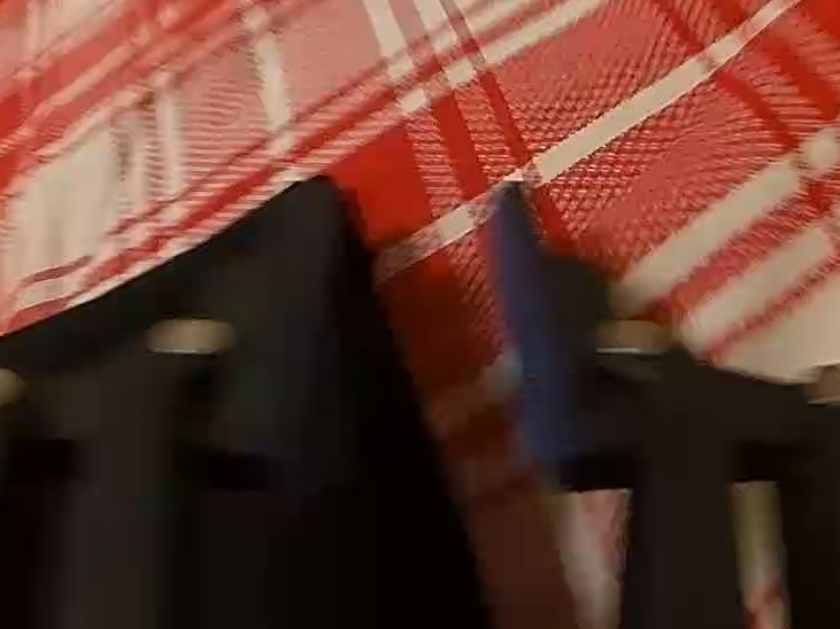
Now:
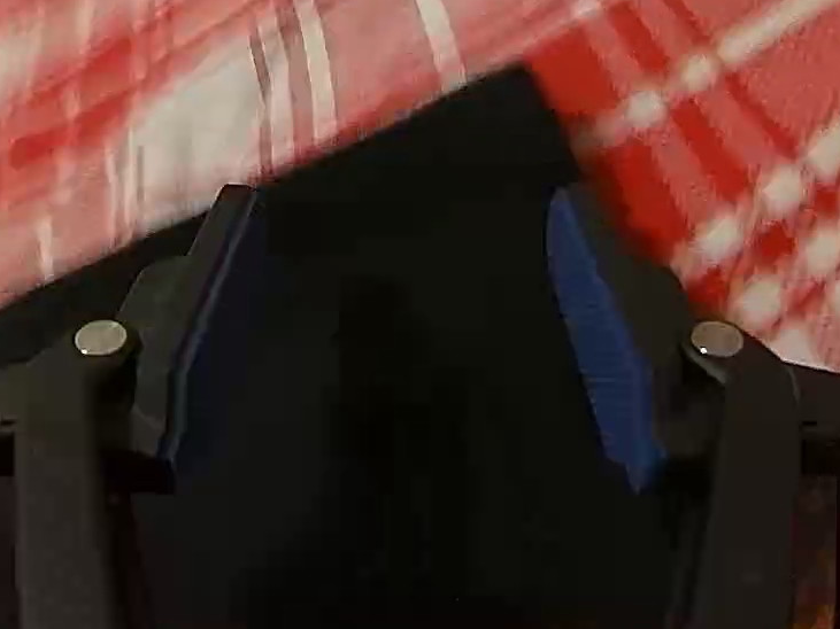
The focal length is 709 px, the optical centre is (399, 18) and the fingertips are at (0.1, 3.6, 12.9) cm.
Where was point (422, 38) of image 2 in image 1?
[262, 123]
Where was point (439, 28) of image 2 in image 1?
[279, 112]
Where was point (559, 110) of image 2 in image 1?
[365, 227]
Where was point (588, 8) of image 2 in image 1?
[416, 103]
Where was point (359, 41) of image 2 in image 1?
[207, 122]
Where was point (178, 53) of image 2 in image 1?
[60, 113]
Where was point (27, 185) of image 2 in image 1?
out of view
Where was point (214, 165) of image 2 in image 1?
[81, 246]
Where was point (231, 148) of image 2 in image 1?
[95, 230]
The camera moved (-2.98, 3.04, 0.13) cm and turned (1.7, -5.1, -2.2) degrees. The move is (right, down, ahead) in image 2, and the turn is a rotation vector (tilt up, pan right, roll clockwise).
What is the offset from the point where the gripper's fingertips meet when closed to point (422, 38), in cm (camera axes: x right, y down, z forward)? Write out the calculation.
Same point in image 1: (262, 123)
Lens distortion: small
Corrected for the turn = (262, 123) rotated by (-1.7, 5.1, 2.2) degrees = (322, 139)
Shift in y = 139 - 38 = 101 px
Pixels from centre = 139 - 18 = 121 px
Depth = (focal length * move down - pixels from centre * move ahead) / shift = (709 * 3.04 - 121 * 0.13) / 101 = (2155.36 - 15.73) / 101 = 2139.63 / 101 = 21.2 cm
Right of the camera = (x - centre x) * depth / focal length = (422 - 399) * 21.2 / 709 = 0.7 cm
Down from the camera = (y - centre y) * depth / focal length = (38 - 18) * 21.2 / 709 = 0.6 cm
Offset = (right, down, depth) - fingertips = (0.7, 0.6, 21.2) - (0.1, 3.6, 12.9) = (0.6, -3.0, 8.3) cm
Between the fingers? no
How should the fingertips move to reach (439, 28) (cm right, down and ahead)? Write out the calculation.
Same point in image 1: (279, 112)
Lens distortion: small
Corrected for the turn = (279, 112) rotated by (-1.7, 5.1, 2.2) degrees = (339, 129)
Shift in y = 129 - 28 = 101 px
Pixels from centre = 129 - 18 = 111 px
Depth = (focal length * move down - pixels from centre * move ahead) / shift = (709 * 3.04 - 111 * 0.13) / 101 = (2155.36 - 14.43) / 101 = 2140.93 / 101 = 21.2 cm
Right of the camera = (x - centre x) * depth / focal length = (439 - 399) * 21.2 / 709 = 1.2 cm
Down from the camera = (y - centre y) * depth / focal length = (28 - 18) * 21.2 / 709 = 0.3 cm
Offset = (right, down, depth) - fingertips = (1.2, 0.3, 21.2) - (0.1, 3.6, 12.9) = (1.1, -3.3, 8.3) cm
Between the fingers? no
